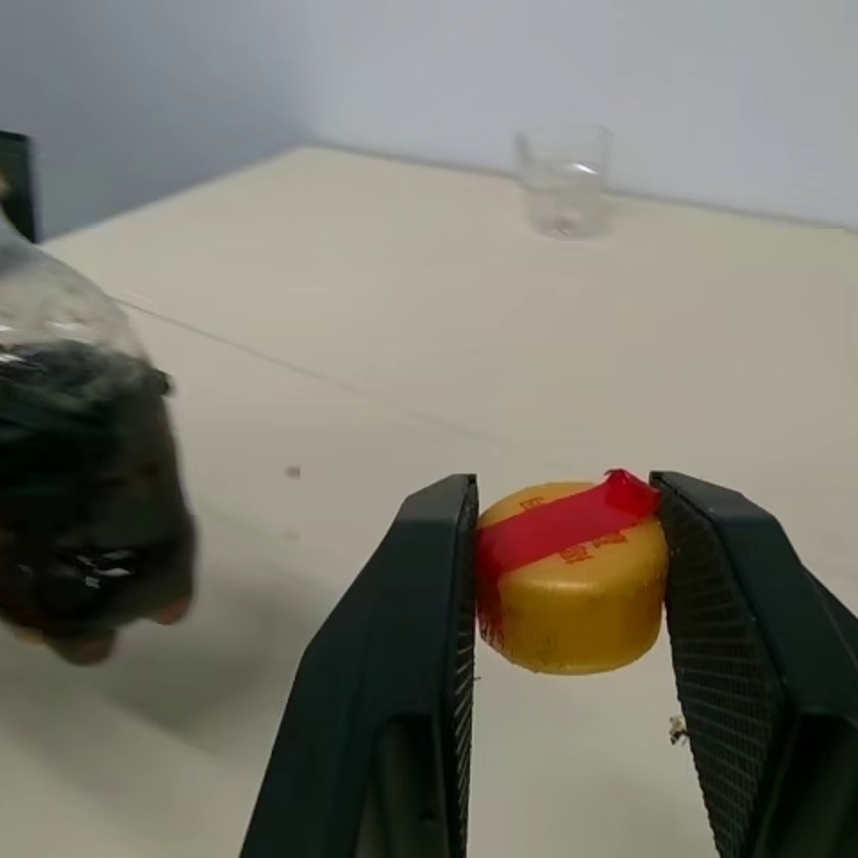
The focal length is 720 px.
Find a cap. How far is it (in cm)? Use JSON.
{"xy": [572, 576], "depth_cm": 8.2}
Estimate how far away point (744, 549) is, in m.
0.073
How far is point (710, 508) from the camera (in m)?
0.080
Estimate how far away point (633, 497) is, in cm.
9.3
